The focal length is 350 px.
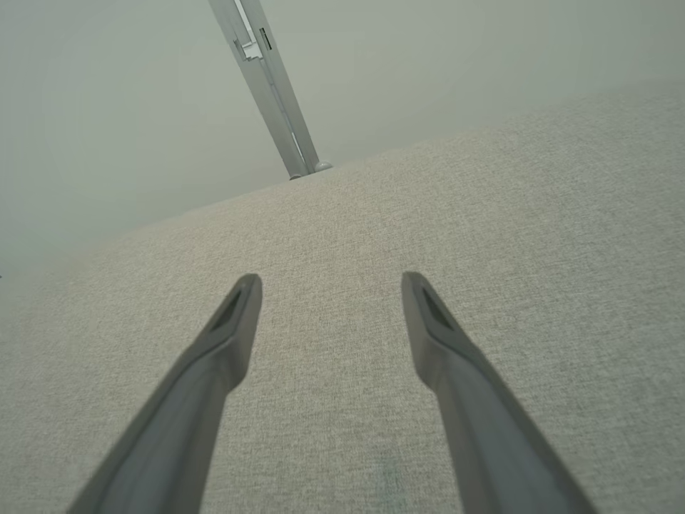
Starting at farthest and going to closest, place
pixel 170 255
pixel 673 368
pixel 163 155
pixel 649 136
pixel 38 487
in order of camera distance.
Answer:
pixel 163 155, pixel 170 255, pixel 649 136, pixel 38 487, pixel 673 368

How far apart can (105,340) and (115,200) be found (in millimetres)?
578

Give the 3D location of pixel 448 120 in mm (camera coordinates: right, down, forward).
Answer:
(192, -249, 650)

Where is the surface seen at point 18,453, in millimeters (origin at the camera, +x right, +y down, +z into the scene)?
(-238, 145, 233)

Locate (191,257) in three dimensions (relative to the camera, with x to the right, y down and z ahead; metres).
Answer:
(-0.155, 0.000, 0.351)

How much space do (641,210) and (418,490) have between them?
0.711 ft

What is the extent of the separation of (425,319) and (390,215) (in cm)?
21.2

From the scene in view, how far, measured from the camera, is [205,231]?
38.4 centimetres

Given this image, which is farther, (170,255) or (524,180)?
(170,255)

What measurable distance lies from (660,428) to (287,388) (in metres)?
0.174

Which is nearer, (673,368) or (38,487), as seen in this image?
(673,368)

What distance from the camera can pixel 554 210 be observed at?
24.9 cm

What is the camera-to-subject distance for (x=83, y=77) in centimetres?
58.0

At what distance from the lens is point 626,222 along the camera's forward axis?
0.226m

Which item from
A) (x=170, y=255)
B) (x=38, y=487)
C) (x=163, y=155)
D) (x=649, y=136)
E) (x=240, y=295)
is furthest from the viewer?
(x=163, y=155)

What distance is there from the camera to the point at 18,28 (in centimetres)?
52.2

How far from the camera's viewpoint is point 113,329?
304 mm

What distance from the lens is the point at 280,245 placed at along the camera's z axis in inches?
12.32

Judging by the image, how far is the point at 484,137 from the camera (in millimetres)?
351

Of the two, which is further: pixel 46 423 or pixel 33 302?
pixel 33 302

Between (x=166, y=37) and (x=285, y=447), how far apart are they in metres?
0.643

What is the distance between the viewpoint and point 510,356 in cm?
18.4

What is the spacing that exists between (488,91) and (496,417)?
66.7 cm
